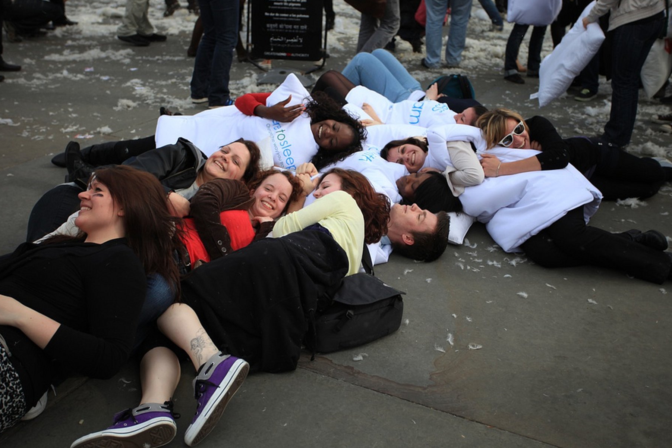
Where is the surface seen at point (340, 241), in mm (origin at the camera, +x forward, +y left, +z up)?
(2611, -17, -76)

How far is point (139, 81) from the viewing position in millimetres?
6447

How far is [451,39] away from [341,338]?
6370mm

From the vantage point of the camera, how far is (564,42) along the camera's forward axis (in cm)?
531

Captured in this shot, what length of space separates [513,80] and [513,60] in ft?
0.84

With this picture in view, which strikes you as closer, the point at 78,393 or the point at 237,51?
the point at 78,393

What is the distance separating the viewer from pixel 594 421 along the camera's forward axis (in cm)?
219

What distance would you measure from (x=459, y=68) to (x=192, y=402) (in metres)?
6.84

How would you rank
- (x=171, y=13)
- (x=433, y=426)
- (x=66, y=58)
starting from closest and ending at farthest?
(x=433, y=426) → (x=66, y=58) → (x=171, y=13)

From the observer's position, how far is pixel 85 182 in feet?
9.63

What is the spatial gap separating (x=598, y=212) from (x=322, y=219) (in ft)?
7.25

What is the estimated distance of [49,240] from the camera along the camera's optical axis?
2151 millimetres

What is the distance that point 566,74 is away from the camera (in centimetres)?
520

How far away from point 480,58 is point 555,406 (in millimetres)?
7164

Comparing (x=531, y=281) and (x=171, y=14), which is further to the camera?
(x=171, y=14)

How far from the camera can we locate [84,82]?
629 centimetres

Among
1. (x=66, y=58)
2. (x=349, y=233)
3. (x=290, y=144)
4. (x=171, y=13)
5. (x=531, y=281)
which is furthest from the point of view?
(x=171, y=13)

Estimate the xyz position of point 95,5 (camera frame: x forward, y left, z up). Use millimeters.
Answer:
(10340, 4046, 3663)

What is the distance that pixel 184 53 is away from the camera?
25.7 ft

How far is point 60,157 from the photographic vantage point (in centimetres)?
416

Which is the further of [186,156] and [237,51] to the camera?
[237,51]

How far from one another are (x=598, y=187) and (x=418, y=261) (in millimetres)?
1577

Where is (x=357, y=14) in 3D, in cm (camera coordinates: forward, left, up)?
(1125, -40, 382)
